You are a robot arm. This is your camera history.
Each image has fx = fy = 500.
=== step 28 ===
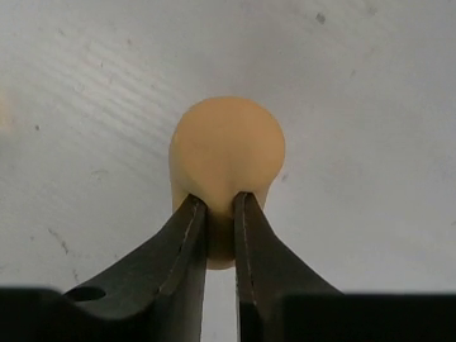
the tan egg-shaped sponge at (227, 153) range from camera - 129 millimeters
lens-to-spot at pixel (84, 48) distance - 213 millimeters
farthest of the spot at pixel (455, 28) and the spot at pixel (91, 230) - the spot at pixel (91, 230)
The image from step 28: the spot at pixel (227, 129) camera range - 131 millimeters
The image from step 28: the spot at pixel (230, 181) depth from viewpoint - 128 millimeters
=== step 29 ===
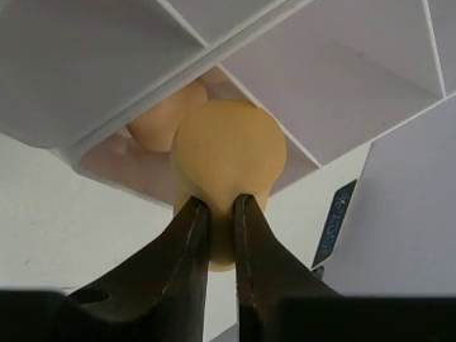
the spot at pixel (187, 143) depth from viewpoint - 135 millimeters
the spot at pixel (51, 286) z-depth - 274 millimeters
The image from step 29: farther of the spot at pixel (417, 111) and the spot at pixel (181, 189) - the spot at pixel (417, 111)
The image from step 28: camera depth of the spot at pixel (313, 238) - 245 millimeters
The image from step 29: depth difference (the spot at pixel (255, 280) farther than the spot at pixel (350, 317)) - 49 millimeters
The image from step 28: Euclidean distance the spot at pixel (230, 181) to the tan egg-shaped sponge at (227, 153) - 7 millimeters
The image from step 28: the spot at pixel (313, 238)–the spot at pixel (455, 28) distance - 116 millimeters
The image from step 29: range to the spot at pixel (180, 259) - 94 millimeters
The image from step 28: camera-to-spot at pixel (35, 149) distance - 229 millimeters
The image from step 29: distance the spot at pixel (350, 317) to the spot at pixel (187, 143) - 105 millimeters
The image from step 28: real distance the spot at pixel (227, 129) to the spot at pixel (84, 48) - 110 millimeters
